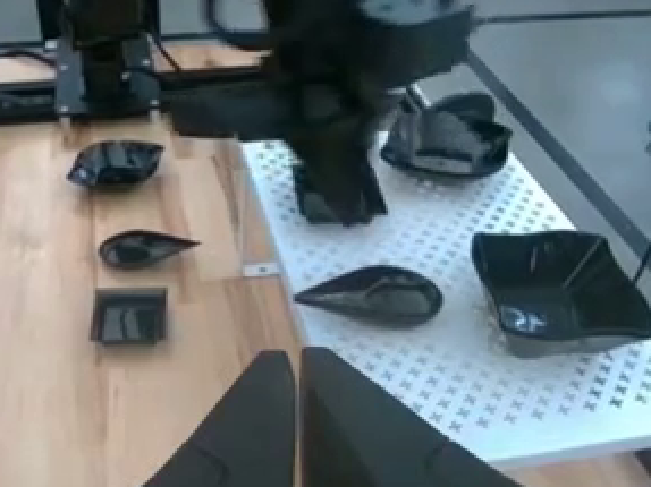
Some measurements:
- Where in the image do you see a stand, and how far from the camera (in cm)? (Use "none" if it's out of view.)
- (x=459, y=377), 42.1 centimetres
